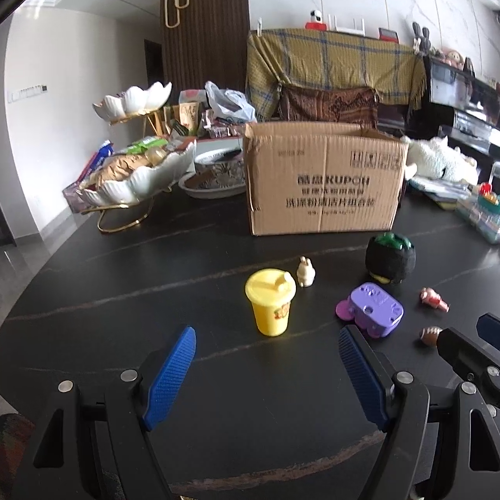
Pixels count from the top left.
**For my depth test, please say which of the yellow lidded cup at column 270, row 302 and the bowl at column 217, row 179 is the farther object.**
The bowl

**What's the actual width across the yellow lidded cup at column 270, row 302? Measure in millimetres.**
38 millimetres

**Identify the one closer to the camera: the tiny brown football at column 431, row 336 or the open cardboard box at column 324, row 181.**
The tiny brown football

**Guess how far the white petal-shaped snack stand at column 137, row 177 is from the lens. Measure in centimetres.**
33.5 centimetres

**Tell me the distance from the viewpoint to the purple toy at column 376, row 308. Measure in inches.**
8.3 inches

